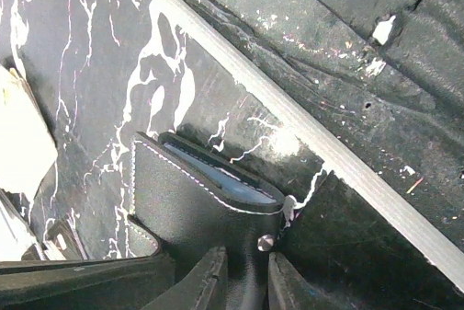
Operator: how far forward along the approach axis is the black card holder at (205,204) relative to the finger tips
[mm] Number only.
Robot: 12
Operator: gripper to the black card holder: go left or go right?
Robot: left
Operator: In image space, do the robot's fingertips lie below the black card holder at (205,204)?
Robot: yes
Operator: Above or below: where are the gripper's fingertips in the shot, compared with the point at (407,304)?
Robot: above
